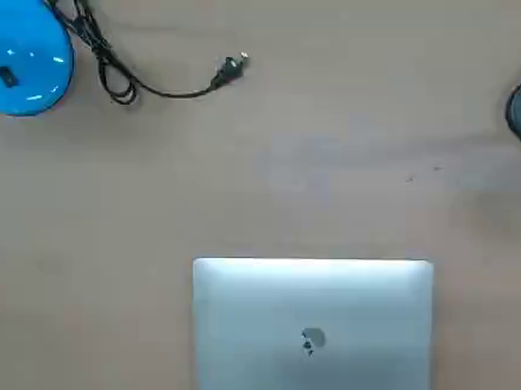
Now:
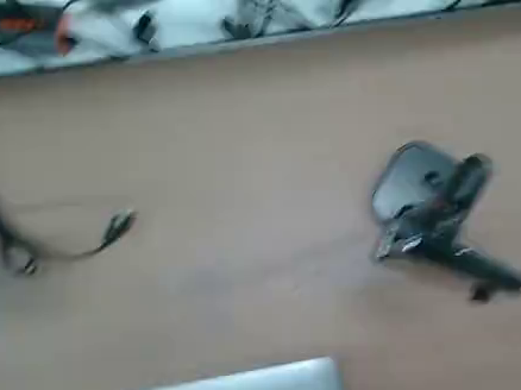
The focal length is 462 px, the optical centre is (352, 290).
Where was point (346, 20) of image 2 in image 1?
out of view
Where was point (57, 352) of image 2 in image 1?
[138, 197]
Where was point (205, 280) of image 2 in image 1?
[312, 151]
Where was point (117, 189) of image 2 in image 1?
[235, 27]
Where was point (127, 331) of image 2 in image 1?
[218, 189]
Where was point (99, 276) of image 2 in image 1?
[198, 122]
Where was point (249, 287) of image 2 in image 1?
[358, 169]
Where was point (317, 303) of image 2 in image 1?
[425, 203]
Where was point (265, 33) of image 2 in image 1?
out of view
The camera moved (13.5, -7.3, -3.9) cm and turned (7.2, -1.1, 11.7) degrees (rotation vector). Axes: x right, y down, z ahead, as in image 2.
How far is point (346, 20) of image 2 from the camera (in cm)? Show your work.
Same point in image 1: out of view, so can't triangulate
Depth by eye ≈ 62.1 cm
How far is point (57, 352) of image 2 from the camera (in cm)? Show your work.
Same point in image 1: (138, 197)
Lens distortion: small
Corrected for the turn = (138, 197) rotated by (-7.2, 1.1, -11.7) degrees = (143, 300)
Parallax in x = 143 - 57 = 86 px
Pixels from centre = 143 - 352 = -209 px
Depth = (focal length * move right - pixels from centre * move ahead) / parallax = (462 * 13.5 - (-209) * (-3.9)) / 86 = (6237 - 815.1) / 86 = 5421.9 / 86 = 63.0 cm
